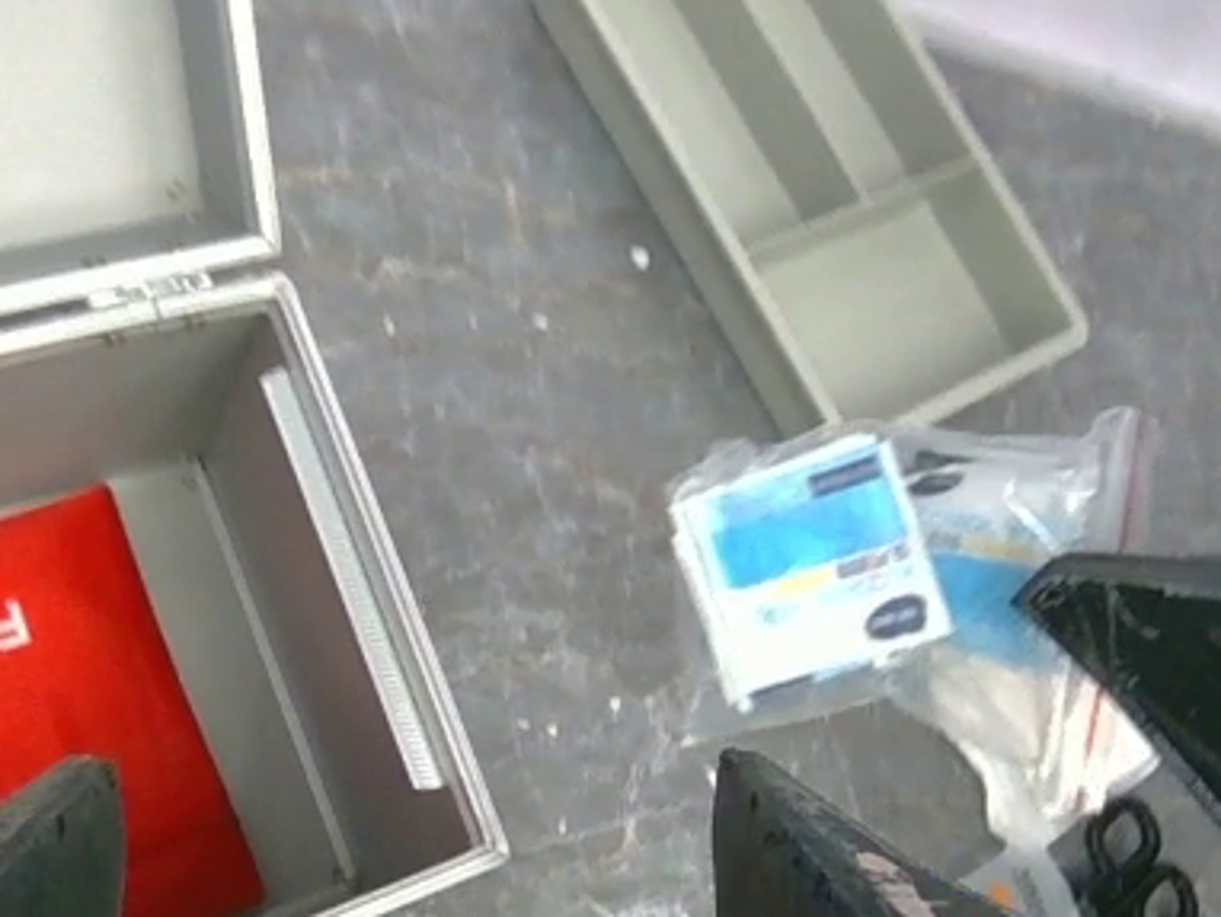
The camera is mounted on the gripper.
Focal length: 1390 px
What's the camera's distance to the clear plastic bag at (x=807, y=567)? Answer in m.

0.296 meters

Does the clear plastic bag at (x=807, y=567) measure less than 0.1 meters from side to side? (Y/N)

Y

